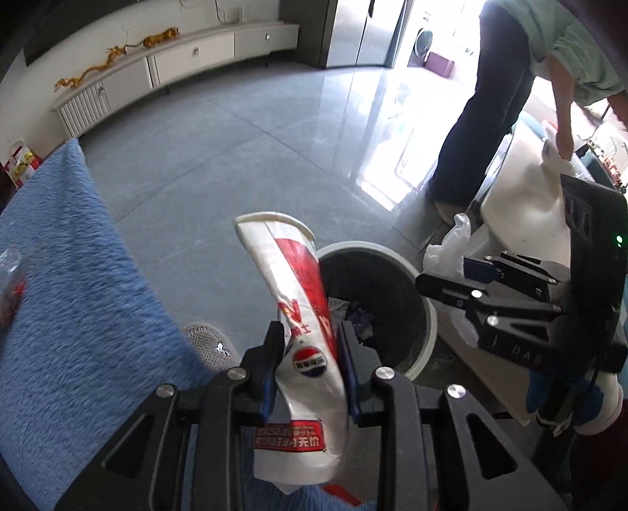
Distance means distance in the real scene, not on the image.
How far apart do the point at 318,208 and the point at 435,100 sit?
178.3cm

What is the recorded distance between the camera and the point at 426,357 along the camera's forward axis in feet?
1.011

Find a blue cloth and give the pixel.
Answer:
(59, 275)

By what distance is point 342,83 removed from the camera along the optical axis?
1.315 m

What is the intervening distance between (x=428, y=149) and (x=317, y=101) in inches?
25.61

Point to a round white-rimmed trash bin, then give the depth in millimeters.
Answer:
(426, 311), 350 millimeters

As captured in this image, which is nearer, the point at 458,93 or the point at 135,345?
the point at 135,345

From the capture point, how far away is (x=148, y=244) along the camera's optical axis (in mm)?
629

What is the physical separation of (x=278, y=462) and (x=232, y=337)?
1.708ft

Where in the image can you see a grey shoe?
(208, 342)

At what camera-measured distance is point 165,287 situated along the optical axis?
1.895 feet

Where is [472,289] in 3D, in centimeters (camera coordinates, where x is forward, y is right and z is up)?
(13.0, 10.4, -1.5)

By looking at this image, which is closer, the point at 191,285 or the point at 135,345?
the point at 135,345

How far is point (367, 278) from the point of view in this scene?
1.441 feet

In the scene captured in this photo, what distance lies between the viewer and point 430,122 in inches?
48.43

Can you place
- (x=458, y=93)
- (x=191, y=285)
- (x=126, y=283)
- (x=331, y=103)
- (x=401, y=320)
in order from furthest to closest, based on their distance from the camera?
(x=458, y=93) > (x=331, y=103) > (x=191, y=285) > (x=401, y=320) > (x=126, y=283)

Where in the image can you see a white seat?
(522,193)

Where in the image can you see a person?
(510,79)

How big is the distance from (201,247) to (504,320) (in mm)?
693

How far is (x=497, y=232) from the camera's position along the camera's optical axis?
0.813ft

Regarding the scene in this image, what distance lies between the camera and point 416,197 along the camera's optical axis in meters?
0.846

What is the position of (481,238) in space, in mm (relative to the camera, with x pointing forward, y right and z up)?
(308, 267, 43)
